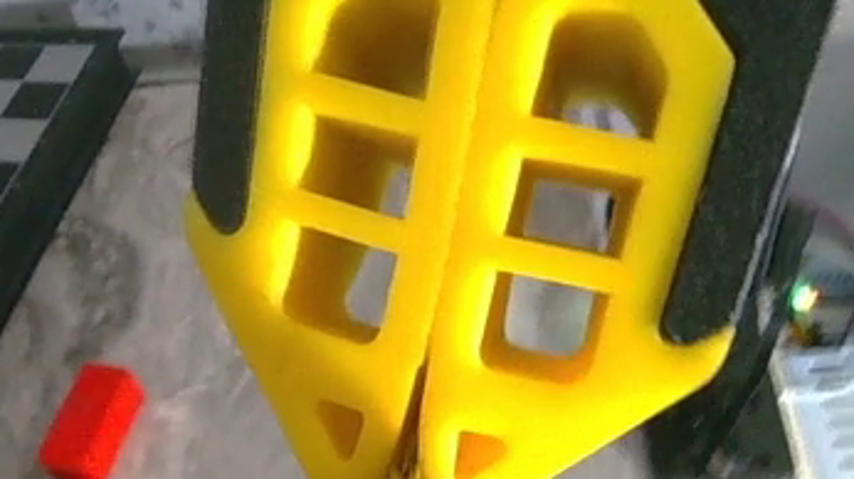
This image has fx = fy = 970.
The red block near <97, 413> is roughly 3.7 cm across.
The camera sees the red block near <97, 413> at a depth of 51.5 cm.
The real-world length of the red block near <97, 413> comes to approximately 6.3 cm.
